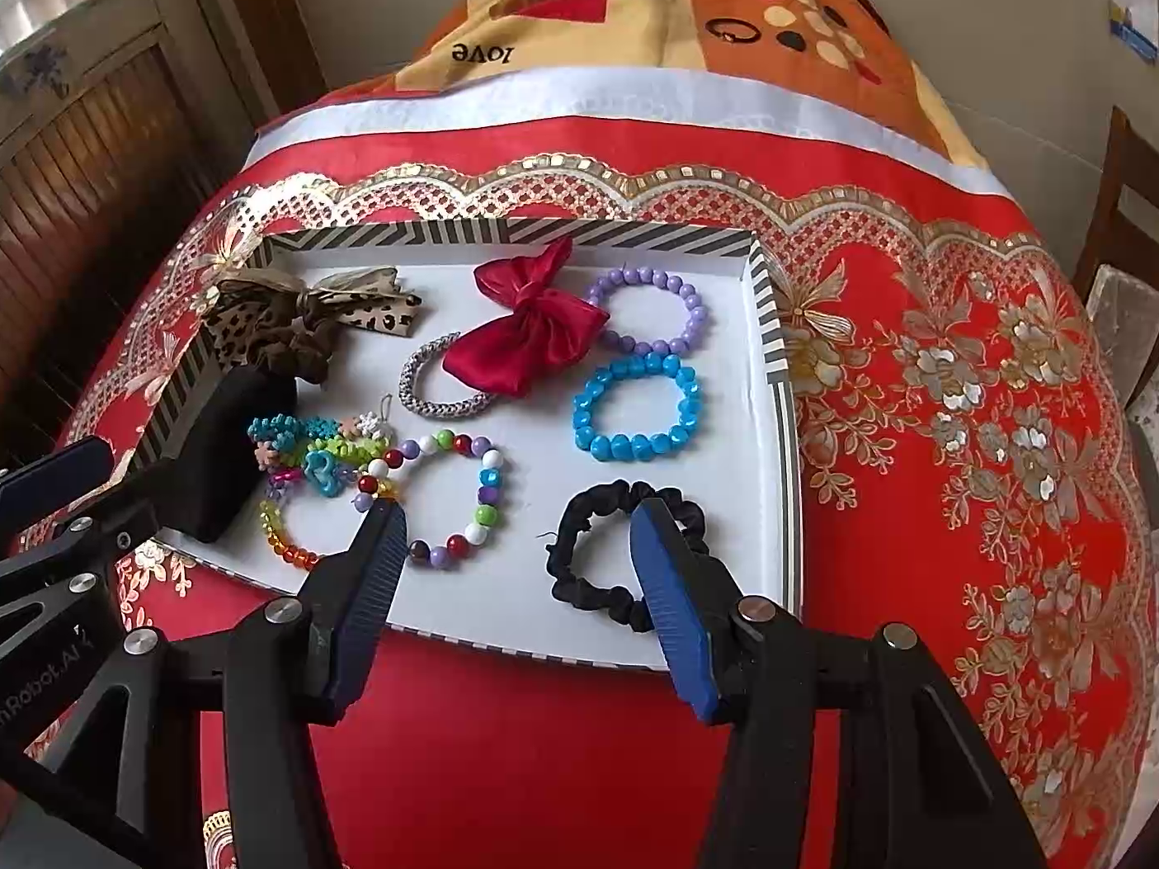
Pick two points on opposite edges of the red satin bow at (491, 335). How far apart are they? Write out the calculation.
Real span: about 7.2 cm
Endpoints: (443, 360), (571, 295)
Span in the image = sqrt((571 - 443)^2 + (360 - 295)^2) = 144 px
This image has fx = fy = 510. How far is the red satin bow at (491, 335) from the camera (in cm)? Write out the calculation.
Distance from the camera = focal length * real span / span in the image = 510 * 7.2 / 144 = 25.5 cm
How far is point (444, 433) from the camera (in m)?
0.241
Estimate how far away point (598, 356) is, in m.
0.261
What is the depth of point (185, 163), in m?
0.522
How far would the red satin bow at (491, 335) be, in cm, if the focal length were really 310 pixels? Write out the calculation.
Distance from the camera = focal length * real span / span in the image = 310 * 7.2 / 144 = 15.5 cm
